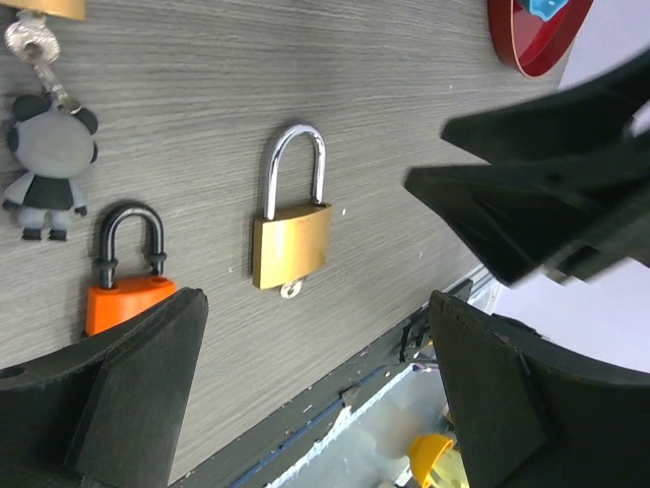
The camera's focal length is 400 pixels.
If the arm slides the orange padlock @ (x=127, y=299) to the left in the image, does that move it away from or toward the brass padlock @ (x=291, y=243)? away from
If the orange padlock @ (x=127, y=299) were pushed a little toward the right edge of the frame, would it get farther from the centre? no
